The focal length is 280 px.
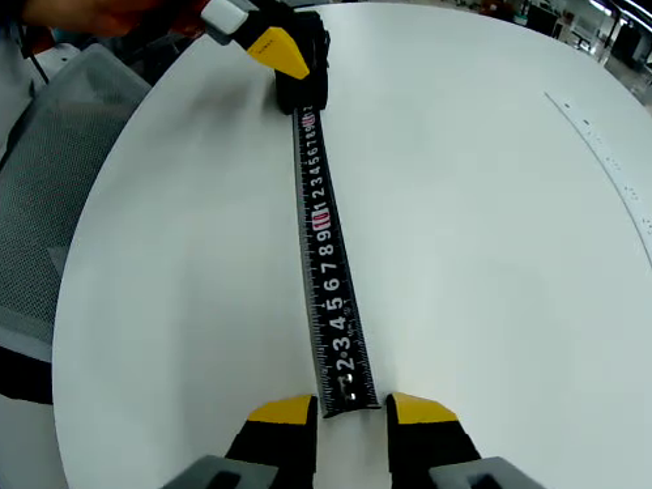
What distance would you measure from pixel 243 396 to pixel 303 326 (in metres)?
0.052

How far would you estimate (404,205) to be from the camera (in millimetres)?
170

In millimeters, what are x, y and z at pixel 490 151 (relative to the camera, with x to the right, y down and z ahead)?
(132, -80, 189)

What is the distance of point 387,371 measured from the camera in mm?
126

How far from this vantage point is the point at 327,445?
0.111 metres

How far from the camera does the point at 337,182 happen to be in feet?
0.605

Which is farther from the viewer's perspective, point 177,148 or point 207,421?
point 177,148

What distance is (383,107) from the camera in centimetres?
22.2

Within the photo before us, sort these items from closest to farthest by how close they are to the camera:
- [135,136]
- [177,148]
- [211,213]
[211,213] → [177,148] → [135,136]

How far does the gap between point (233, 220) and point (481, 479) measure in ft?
0.609

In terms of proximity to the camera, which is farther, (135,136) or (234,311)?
(135,136)

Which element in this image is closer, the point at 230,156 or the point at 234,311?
the point at 234,311

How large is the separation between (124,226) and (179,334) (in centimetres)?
12.2

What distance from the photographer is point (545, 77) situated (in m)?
0.268

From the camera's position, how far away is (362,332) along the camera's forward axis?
126 millimetres

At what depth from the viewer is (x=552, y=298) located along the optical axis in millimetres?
129

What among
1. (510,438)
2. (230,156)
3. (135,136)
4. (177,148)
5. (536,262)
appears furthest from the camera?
(135,136)

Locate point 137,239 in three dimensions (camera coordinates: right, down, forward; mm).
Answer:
(-152, -7, 186)

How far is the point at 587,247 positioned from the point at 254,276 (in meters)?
0.241

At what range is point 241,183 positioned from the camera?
0.639ft

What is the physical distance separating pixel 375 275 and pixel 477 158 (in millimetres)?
128

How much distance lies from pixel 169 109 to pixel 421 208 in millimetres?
325

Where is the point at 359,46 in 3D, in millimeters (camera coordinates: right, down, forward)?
(37, -267, 301)
